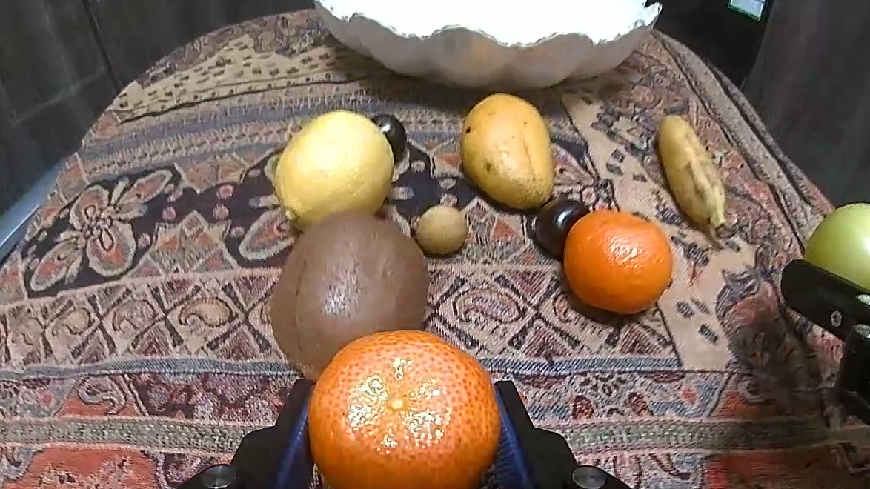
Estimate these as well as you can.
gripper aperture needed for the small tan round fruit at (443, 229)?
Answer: roughly 24 millimetres
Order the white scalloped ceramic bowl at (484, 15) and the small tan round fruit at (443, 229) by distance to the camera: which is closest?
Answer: the small tan round fruit
